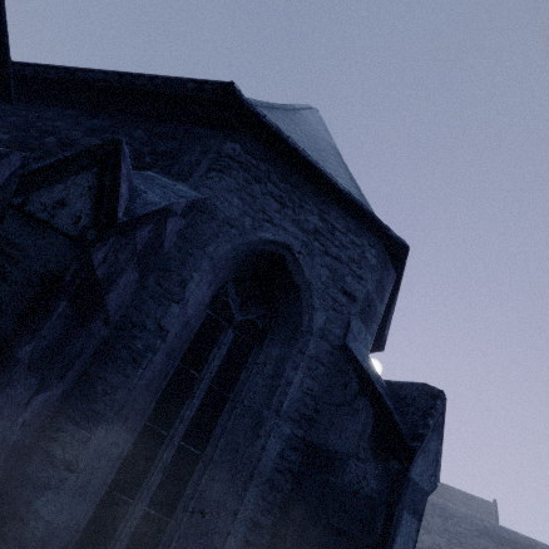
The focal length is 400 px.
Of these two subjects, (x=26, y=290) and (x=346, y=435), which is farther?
(x=346, y=435)

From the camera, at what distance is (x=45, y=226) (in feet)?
7.03

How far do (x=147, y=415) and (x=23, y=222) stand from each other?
2155 mm

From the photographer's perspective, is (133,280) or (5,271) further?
(133,280)

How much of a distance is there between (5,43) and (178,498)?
5480 mm

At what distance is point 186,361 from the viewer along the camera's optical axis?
3.94 m

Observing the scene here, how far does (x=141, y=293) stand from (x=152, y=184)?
940 mm

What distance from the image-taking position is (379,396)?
12.5 feet

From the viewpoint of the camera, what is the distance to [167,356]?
3.61 meters

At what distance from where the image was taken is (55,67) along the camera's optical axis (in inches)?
206

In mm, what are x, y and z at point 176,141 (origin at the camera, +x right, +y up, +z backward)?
(-1165, 1524, -4756)

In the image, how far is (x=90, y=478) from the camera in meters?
2.92

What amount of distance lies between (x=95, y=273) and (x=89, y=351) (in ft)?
2.81

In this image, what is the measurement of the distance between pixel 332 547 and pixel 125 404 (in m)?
2.04

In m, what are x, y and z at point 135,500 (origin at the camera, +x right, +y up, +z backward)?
(-1.25, -2.04, -3.29)

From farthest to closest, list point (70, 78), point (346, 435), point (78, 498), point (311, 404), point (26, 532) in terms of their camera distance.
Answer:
point (70, 78), point (311, 404), point (346, 435), point (78, 498), point (26, 532)

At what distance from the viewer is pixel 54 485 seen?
8.70 feet

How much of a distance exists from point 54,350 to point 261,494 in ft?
7.39

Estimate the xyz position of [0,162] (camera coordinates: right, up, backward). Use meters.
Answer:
(-3.24, 1.32, -4.56)

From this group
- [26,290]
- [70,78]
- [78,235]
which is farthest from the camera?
[70,78]

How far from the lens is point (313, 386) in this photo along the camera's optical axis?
408 cm

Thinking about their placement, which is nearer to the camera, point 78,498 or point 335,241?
point 78,498

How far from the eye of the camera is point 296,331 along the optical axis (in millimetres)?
4378
